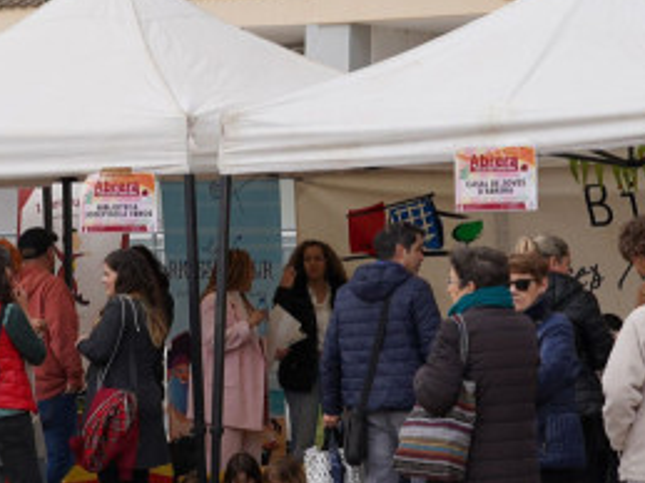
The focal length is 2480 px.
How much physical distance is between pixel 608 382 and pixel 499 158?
185cm

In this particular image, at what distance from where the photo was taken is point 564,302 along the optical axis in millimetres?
11233

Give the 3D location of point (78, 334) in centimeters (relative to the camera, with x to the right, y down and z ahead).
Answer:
(-143, 55, 1453)

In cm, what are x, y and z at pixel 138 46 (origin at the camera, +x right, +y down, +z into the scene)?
(-105, -112, 1413)

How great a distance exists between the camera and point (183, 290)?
2039 centimetres

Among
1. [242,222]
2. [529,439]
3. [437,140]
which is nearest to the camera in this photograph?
[529,439]

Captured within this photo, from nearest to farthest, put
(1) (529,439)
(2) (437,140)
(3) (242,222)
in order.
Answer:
(1) (529,439) → (2) (437,140) → (3) (242,222)

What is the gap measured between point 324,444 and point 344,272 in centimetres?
270

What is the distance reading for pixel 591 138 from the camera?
11.4m

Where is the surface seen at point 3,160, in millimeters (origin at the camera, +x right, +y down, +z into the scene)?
(-1712, -434, 13236)

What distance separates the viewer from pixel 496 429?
9.59 m

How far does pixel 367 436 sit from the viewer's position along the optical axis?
485 inches

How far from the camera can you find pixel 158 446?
12616 mm

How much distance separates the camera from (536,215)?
16.2 metres

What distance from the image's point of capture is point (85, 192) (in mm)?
13138

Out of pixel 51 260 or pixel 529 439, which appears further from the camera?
pixel 51 260

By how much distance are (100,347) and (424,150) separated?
1.99 metres

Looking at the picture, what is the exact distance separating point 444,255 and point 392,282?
4222 mm

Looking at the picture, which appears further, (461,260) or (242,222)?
(242,222)

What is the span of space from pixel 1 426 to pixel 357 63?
37.4 ft

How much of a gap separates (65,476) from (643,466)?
489 cm

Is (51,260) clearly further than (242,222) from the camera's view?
No

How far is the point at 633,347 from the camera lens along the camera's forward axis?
10.0 m
